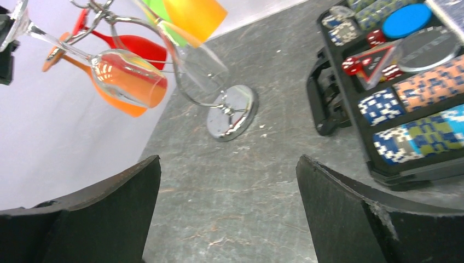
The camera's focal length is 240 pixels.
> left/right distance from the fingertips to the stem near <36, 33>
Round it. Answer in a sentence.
The lateral move that lines the hand up with the stem near <36, 33> is 0.23 meters left.
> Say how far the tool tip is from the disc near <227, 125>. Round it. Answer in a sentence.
From the fingertips, the distance to the disc near <227, 125> comes to 0.38 meters.
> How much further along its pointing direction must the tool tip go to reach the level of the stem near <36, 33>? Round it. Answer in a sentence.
The fingertips would come level with the stem near <36, 33> after a forward move of 0.19 meters.
